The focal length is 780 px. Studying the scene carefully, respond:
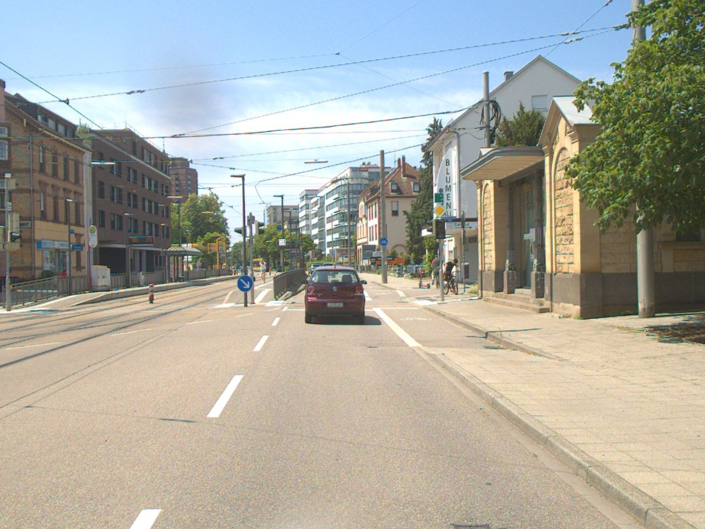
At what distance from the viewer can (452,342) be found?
1512cm

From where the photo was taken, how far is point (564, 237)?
20.5m

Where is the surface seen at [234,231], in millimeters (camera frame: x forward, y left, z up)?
(28649, 4361, 1164)

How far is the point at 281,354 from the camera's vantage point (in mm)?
12669

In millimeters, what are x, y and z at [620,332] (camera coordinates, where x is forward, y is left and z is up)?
(14903, -5089, -1228)

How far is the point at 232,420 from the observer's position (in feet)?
24.1

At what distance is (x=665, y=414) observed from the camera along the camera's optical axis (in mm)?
7368

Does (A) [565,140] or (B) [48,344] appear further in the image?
(A) [565,140]

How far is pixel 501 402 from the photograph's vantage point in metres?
8.56

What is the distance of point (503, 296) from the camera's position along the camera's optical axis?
2642cm

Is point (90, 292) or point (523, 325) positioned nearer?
point (523, 325)

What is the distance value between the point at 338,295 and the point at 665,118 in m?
9.43

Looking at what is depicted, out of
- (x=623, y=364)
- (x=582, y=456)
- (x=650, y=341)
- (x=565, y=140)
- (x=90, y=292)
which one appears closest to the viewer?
(x=582, y=456)

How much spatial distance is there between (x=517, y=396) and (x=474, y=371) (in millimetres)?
2058

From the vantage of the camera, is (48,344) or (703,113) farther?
(48,344)

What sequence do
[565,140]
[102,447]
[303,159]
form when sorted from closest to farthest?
[102,447] → [565,140] → [303,159]

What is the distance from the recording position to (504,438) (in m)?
6.79

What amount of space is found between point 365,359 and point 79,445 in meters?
6.35

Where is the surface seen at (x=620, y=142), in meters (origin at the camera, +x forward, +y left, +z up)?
(15.66, -5.35, 2.32)

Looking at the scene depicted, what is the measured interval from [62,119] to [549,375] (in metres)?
67.1

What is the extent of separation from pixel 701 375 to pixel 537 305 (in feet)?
40.2

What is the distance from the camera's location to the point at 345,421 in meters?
7.47

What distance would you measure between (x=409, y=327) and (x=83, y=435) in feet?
41.0
